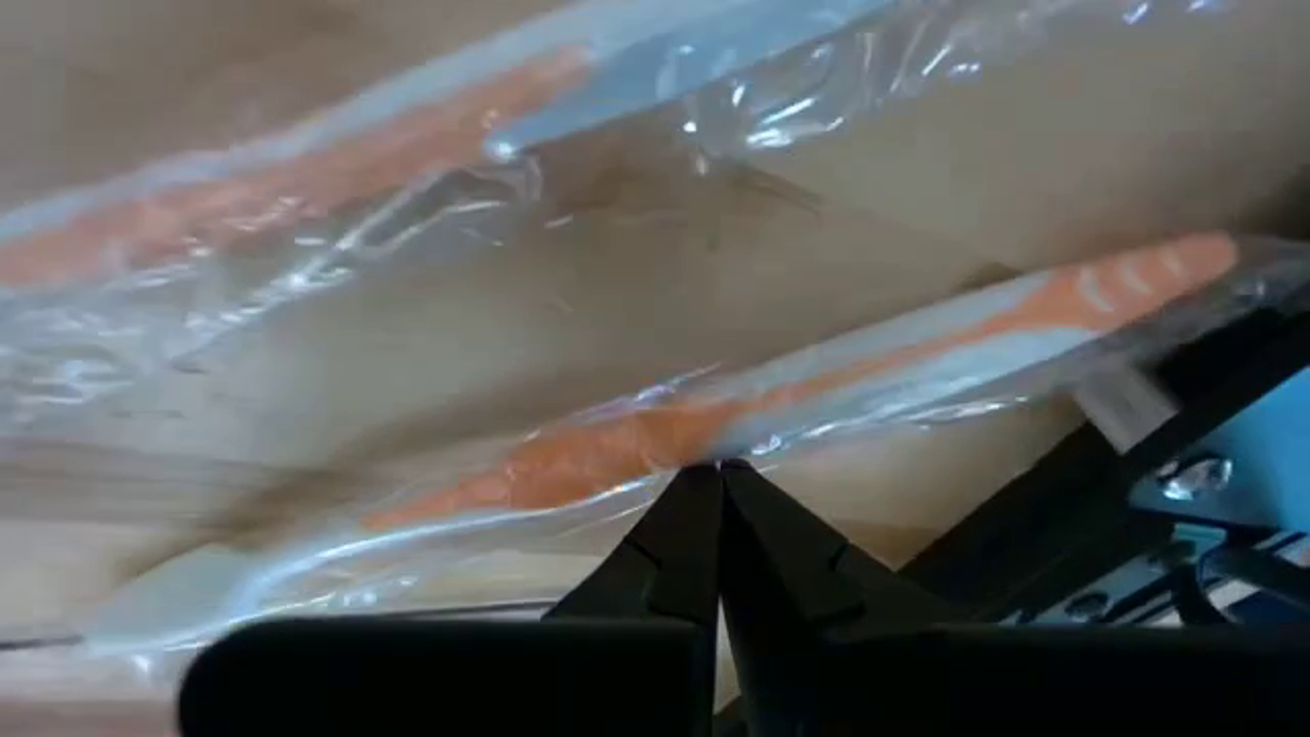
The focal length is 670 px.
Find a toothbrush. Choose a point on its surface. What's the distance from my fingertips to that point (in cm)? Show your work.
Where the fingertips would meet: pixel (720, 483), depth: about 10.9 cm
Toothbrush: pixel (907, 361), depth: about 10.0 cm
Forward = object depth - fingertip depth = 10.0 - 10.9 = -0.9 cm
Right of the fingertips: about 2.7 cm
Down from the fingertips: about -2.0 cm
Total distance = sqrt(forward^2 + right^2 + down^2) = sqrt((-0.9)^2 + 2.7^2 + (-2.0)^2) = 3.5 cm
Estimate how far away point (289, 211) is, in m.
0.069
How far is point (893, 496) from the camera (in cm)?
13.6
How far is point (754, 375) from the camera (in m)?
0.102
